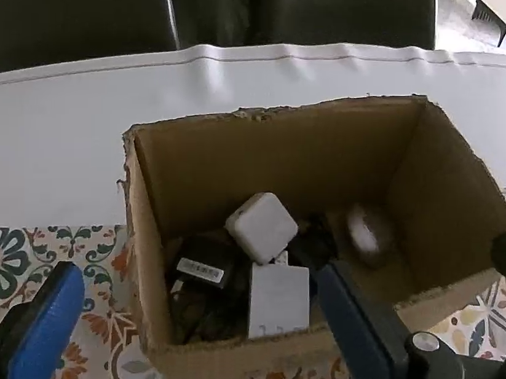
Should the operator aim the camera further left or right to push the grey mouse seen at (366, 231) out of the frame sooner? Left
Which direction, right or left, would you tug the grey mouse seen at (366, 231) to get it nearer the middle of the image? Left
